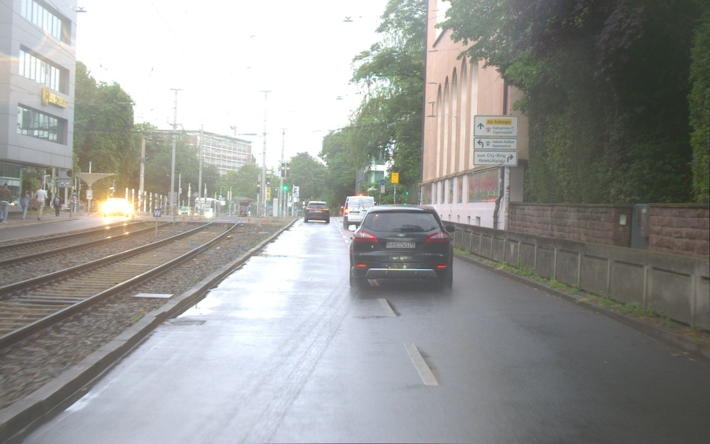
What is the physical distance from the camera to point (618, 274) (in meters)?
18.4

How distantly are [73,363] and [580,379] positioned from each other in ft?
14.6

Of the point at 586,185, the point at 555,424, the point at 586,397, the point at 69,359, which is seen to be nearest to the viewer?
the point at 555,424

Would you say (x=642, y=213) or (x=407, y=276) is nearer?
(x=407, y=276)

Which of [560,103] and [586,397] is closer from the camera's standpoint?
[586,397]

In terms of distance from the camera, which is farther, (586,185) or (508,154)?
(508,154)

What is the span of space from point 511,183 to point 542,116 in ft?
23.7

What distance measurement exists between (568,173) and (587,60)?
184 inches

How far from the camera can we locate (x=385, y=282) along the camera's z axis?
23222 mm

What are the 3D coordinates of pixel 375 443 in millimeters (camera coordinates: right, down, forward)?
(144, 1402, 7937)

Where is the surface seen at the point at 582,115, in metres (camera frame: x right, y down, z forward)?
(5.92, -2.61, 32.55)

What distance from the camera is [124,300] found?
18185 mm

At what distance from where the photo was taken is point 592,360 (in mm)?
12413

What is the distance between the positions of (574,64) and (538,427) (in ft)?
80.7

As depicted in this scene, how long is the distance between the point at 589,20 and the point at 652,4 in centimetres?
213

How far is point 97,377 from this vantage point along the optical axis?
10.4m

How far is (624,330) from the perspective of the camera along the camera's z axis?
15.1m

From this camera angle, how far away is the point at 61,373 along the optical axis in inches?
412

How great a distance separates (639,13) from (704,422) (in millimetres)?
17328

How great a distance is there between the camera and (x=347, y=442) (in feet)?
26.5

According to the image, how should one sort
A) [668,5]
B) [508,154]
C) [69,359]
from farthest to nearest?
[508,154]
[668,5]
[69,359]

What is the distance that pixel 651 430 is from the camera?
28.4 ft

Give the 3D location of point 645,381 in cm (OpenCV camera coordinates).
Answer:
(255, 142, 1105)
